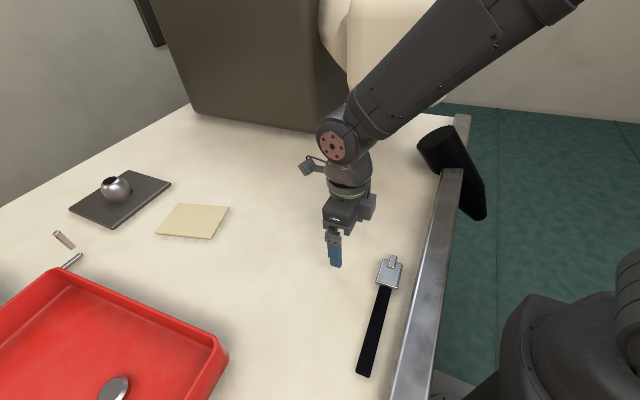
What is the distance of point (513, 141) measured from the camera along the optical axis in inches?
89.29

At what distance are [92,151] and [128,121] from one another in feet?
1.363

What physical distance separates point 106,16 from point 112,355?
2.869 m

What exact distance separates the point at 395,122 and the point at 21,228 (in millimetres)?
903

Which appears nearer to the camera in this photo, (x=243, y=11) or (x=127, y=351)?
(x=127, y=351)

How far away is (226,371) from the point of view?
0.403 m

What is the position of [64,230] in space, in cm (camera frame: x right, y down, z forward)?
(-60.9, 7.3, 64.8)

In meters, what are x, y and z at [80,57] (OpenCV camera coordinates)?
(-1.876, -1.116, 2.129)

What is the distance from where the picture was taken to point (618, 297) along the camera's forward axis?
27.7 cm

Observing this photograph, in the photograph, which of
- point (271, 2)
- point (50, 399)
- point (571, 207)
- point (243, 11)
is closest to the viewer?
point (50, 399)

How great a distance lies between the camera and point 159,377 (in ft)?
1.306

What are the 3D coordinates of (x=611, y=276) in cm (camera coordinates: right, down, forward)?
(144.4, 37.9, 134.7)

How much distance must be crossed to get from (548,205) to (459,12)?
203.1 cm

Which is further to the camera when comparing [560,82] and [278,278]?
[560,82]

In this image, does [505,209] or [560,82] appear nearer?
[505,209]

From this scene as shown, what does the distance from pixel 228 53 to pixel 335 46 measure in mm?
363

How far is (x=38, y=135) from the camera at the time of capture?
2019mm

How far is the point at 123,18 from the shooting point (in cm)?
232.6

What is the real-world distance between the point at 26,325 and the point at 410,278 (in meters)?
0.677

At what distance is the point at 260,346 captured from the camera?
1.396 ft

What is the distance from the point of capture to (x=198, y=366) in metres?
0.405

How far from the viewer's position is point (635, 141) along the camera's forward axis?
2150mm

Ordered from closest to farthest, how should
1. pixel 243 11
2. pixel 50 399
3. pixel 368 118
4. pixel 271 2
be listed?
pixel 368 118 < pixel 50 399 < pixel 271 2 < pixel 243 11
